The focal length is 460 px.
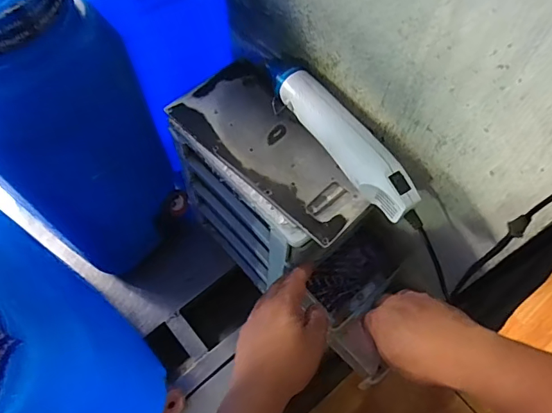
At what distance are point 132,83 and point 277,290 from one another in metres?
0.26

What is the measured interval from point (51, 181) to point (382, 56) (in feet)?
1.13

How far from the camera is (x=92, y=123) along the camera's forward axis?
0.45m

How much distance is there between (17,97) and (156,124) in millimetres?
200

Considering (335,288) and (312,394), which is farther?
(312,394)

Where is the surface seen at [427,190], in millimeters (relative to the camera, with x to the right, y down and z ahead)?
(161, -17, 484)

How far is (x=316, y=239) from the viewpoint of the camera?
0.44m

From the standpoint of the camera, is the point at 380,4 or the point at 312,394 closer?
the point at 380,4

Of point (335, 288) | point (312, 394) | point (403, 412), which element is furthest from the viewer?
point (403, 412)

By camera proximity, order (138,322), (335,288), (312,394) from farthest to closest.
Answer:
(312,394) > (138,322) > (335,288)

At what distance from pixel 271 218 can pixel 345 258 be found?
0.19 meters

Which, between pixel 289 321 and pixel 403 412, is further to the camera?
pixel 403 412

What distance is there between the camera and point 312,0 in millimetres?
435

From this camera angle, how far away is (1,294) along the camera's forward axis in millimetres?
281

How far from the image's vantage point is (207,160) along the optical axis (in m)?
0.49

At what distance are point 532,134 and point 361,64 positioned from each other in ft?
0.56

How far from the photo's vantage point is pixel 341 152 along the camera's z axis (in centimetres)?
44.4

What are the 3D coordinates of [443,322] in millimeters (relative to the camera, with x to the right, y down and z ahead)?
(139, 96, 377)

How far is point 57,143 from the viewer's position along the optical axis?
43.9 centimetres

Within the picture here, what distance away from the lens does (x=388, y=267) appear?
0.60 metres

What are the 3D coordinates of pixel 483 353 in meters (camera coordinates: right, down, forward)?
(0.156, 0.110, 0.342)

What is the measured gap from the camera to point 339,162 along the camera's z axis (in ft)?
1.48

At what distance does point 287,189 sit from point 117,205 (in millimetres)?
214
